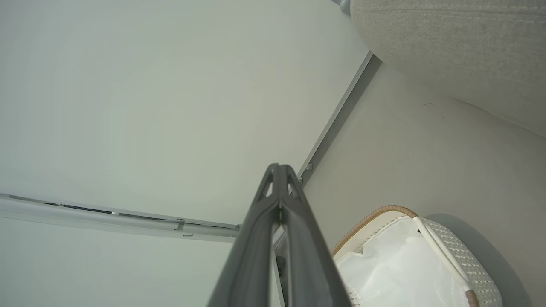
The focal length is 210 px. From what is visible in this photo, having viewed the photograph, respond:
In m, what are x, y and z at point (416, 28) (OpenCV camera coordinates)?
(0.166, -0.143, 0.235)

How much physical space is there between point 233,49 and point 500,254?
0.74 meters

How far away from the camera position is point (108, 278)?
2.010 ft

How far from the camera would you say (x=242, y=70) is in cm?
64.5

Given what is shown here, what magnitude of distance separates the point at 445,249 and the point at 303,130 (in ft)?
1.84

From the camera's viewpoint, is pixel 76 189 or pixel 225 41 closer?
pixel 225 41

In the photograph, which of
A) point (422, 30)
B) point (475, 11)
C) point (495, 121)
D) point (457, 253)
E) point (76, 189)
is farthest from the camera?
point (76, 189)

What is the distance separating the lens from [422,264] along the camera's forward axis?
0.39m

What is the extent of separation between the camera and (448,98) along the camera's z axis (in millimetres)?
478

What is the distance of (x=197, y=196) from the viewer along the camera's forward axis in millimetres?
887

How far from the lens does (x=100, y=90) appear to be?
603 millimetres

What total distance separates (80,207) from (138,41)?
0.71 metres

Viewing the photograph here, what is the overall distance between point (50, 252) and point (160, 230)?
324 millimetres

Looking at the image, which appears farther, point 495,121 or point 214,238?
point 214,238

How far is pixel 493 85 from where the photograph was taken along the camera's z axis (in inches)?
7.80

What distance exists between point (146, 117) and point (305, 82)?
0.53 meters

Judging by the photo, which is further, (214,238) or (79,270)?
(214,238)

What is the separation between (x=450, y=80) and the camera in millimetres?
263

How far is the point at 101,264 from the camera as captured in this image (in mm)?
637

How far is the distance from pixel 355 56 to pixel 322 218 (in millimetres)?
582

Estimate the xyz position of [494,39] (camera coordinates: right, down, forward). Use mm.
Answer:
(182, -93, 161)

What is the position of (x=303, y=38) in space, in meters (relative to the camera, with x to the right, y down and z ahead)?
(0.092, -0.339, 0.620)

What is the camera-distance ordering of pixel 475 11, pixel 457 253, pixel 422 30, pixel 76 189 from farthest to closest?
pixel 76 189, pixel 457 253, pixel 422 30, pixel 475 11
